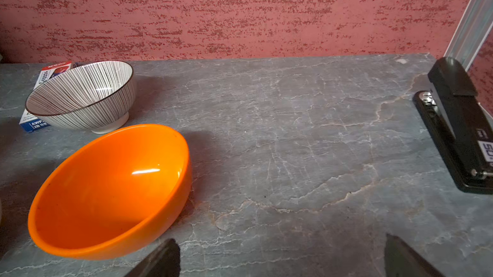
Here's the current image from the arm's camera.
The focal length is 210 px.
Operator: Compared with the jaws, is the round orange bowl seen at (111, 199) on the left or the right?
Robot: left
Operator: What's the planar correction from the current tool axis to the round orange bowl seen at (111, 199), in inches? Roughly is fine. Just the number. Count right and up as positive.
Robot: -6, -2
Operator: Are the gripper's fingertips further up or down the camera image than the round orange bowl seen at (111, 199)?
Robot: down
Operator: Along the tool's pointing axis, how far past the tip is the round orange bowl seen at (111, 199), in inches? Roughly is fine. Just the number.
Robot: 3
